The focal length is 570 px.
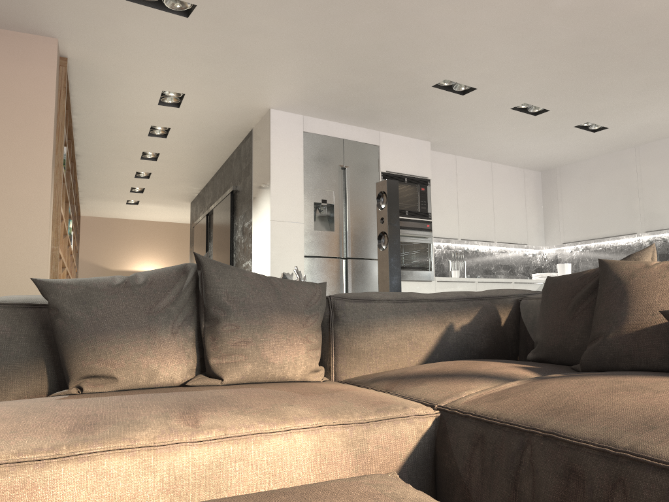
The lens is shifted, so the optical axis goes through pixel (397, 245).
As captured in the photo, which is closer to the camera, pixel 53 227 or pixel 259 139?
pixel 53 227

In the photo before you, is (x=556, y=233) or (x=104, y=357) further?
(x=556, y=233)

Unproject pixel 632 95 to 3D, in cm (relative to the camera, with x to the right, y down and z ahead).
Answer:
(210, -134, 516)

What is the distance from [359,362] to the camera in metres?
2.02

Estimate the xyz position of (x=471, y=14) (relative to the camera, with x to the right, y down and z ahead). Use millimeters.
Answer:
(474, -1477, 3683)

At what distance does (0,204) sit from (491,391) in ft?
11.6

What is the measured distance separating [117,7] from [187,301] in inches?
105

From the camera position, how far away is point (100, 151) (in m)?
6.40

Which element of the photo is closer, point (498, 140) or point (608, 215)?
point (498, 140)

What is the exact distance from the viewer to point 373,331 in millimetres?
2053

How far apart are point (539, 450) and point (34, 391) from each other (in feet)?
4.45

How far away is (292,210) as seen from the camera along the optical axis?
17.2ft

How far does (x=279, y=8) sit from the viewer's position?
11.6ft

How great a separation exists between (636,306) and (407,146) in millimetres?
4799

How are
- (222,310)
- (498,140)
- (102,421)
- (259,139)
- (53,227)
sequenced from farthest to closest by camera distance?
1. (498,140)
2. (259,139)
3. (53,227)
4. (222,310)
5. (102,421)

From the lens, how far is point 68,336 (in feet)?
4.92

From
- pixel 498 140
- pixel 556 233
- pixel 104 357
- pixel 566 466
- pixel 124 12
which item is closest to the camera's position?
pixel 566 466

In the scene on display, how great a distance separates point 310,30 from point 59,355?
2.90 meters

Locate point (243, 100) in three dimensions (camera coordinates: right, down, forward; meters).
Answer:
(-1.35, -1.27, 5.02)

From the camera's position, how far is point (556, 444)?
39.8 inches

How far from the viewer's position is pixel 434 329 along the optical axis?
7.03 ft

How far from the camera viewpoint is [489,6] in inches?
141

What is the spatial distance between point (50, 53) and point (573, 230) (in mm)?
5911
